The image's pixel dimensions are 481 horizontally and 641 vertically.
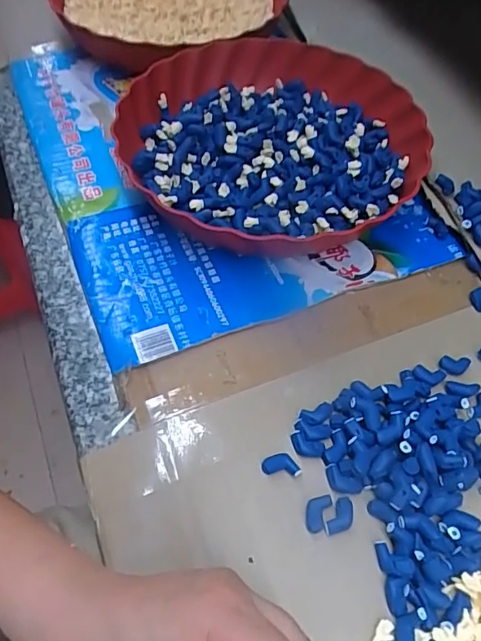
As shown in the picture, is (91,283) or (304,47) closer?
(91,283)

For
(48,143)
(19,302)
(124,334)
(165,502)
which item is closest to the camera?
(165,502)

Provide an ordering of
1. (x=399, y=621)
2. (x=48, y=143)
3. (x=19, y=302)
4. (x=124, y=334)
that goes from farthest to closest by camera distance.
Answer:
1. (x=19, y=302)
2. (x=48, y=143)
3. (x=124, y=334)
4. (x=399, y=621)

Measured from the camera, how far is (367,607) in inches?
10.16

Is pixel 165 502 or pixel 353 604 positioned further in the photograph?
pixel 165 502

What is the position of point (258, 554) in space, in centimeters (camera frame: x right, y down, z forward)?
(0.9, 12.5, 27.4)

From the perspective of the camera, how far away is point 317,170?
0.403 m

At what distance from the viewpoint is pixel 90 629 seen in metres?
0.208

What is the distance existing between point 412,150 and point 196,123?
175 millimetres

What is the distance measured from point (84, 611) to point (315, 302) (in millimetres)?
240

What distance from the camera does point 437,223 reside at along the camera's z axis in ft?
1.352

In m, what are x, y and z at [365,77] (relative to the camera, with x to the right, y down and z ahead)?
(0.114, -0.221, 0.466)

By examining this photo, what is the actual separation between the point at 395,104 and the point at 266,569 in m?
0.383

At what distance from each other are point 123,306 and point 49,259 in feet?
0.273

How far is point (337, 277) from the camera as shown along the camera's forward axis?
1.253ft

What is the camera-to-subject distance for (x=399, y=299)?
1.232ft

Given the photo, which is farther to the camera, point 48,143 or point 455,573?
point 48,143

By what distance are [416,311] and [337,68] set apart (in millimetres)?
254

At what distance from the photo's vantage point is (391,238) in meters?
0.410

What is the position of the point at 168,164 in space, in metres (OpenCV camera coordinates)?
(-0.057, -0.123, 0.404)

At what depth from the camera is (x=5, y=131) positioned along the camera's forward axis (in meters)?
0.495

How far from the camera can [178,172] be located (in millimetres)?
404

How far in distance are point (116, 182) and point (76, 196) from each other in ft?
0.119
